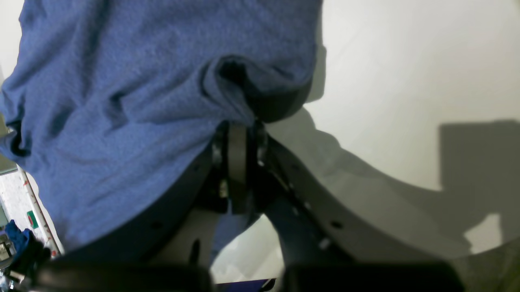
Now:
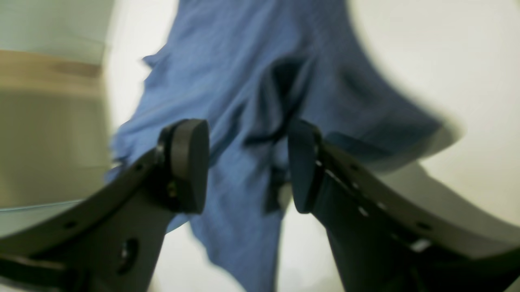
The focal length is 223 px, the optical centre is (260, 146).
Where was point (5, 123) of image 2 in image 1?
out of view
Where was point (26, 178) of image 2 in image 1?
out of view
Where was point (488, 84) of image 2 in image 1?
out of view
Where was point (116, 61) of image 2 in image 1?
out of view
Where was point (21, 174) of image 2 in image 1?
out of view
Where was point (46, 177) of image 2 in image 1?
out of view
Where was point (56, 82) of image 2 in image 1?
out of view
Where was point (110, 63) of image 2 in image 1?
out of view
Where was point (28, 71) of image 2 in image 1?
out of view
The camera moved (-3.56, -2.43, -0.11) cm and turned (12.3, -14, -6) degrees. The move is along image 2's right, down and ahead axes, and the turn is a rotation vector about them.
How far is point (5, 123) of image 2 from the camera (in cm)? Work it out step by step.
In image 1: out of view, so can't triangulate
Depth by eye ~ 59.2 cm
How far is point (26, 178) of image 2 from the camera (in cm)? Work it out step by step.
In image 1: out of view, so can't triangulate
Depth by eye ~ 57.7 cm
